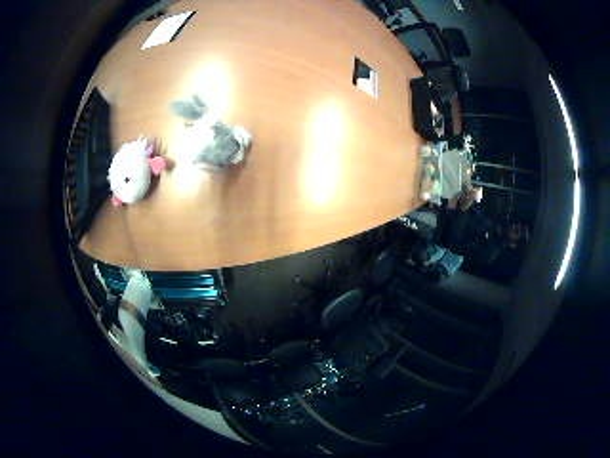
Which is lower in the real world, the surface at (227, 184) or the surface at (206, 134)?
surface at (227, 184)
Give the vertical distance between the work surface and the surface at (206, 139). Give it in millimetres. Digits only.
63
